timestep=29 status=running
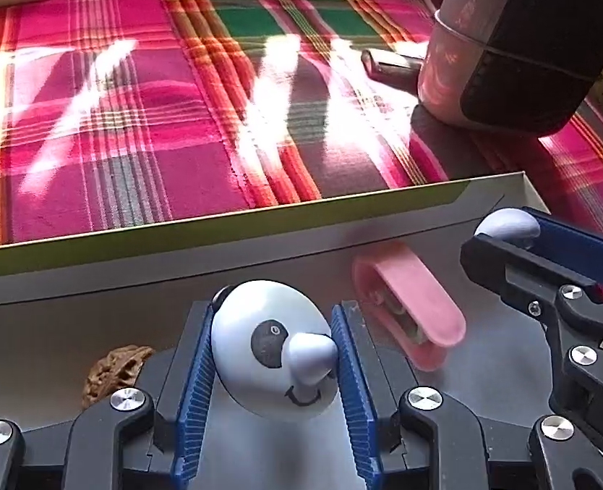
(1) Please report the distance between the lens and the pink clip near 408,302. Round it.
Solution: roughly 15 cm
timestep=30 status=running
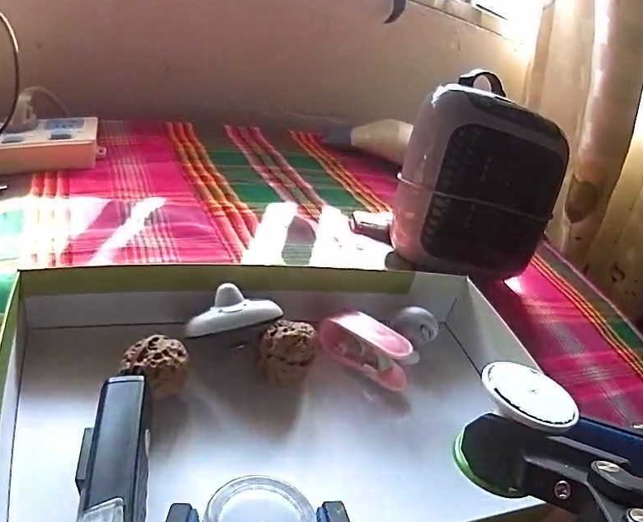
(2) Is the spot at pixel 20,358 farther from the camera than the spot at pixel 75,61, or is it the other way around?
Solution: the spot at pixel 75,61
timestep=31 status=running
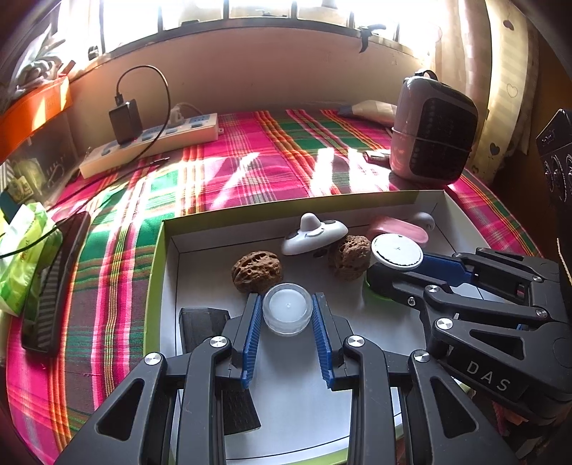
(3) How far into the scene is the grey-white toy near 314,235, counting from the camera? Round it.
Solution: roughly 13 cm
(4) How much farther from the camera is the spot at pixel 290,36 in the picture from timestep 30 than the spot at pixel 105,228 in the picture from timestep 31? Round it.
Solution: 39 cm
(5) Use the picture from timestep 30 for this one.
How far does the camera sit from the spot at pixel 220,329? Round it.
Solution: roughly 21 cm
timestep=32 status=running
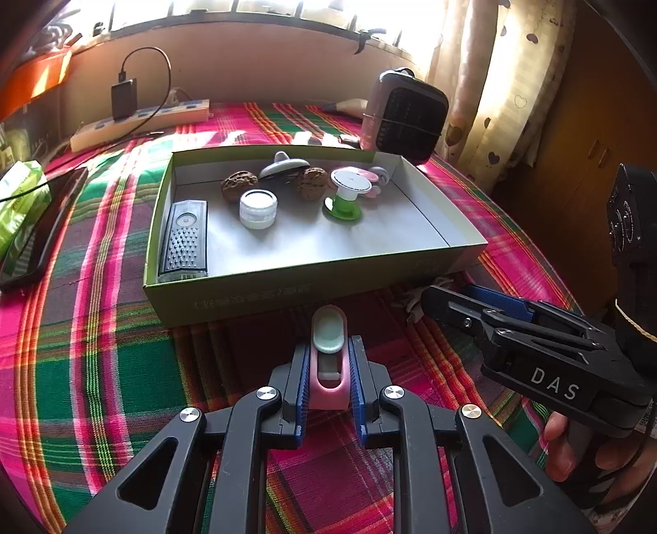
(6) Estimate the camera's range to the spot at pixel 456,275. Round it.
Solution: roughly 20 cm
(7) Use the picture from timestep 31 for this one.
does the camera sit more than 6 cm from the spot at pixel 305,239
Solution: yes
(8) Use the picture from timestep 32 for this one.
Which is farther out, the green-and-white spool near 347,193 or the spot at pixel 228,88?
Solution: the spot at pixel 228,88
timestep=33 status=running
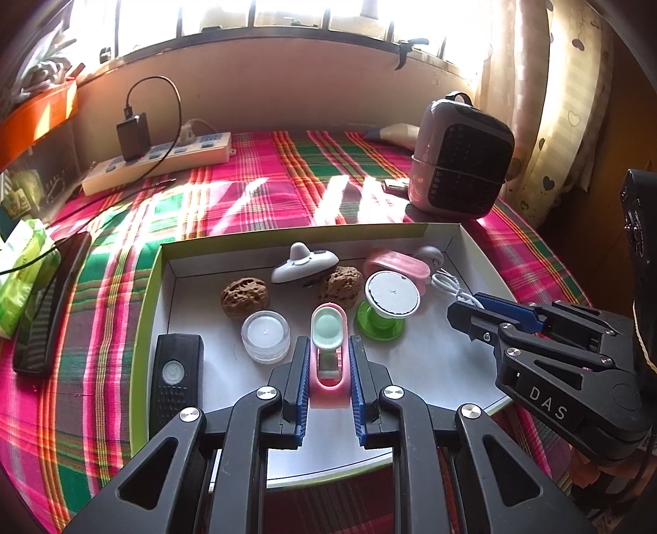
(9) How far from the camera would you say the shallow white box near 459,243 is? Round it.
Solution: roughly 20 cm
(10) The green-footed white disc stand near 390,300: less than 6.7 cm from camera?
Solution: no
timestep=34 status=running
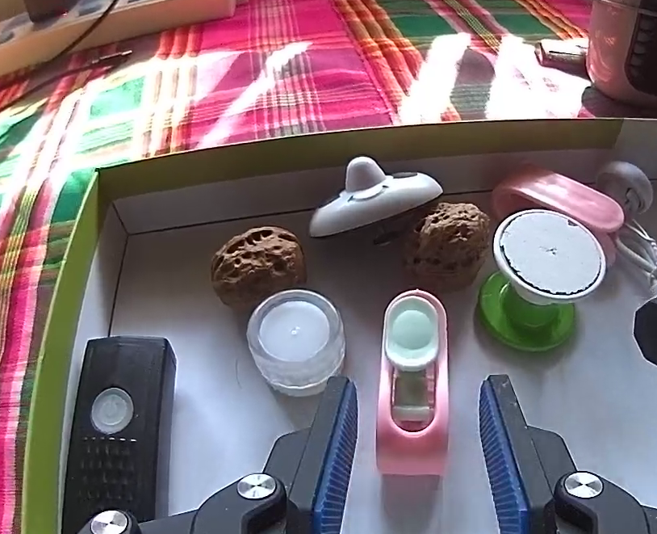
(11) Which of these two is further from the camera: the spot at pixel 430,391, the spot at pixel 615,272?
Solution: the spot at pixel 615,272
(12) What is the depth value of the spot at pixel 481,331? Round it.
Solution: roughly 15 cm
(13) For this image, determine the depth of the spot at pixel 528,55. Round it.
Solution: roughly 27 cm
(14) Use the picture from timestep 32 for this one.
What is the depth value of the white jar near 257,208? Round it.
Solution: roughly 16 cm
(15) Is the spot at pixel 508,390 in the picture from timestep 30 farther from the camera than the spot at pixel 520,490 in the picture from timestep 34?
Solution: yes
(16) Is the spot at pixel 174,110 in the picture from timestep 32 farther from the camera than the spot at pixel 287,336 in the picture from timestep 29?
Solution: yes
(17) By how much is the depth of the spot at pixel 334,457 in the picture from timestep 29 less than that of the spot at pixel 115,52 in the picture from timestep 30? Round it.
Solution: 36 cm
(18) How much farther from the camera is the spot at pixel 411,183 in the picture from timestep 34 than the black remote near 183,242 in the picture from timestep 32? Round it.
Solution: 3 cm
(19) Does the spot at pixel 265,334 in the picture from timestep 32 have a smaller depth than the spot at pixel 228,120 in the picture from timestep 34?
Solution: yes
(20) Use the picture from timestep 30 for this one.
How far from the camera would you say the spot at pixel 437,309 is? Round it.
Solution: roughly 30 cm
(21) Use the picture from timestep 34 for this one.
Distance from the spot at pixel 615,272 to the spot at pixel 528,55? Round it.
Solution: roughly 17 cm
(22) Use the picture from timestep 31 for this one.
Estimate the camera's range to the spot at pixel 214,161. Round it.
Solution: roughly 24 cm
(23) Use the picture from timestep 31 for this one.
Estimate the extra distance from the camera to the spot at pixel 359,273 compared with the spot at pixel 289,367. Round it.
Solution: roughly 2 cm
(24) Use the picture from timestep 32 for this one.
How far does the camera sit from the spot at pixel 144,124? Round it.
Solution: roughly 26 cm
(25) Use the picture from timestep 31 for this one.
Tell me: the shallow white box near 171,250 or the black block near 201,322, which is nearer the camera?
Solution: the black block
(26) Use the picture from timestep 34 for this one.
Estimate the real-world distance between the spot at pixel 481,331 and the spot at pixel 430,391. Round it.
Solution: roughly 4 cm
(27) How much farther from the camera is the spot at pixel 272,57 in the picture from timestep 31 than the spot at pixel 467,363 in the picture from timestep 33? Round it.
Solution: 18 cm
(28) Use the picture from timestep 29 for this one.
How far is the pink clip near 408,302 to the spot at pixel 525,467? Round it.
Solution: roughly 8 cm
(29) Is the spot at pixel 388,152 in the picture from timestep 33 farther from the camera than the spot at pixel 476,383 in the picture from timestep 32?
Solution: yes
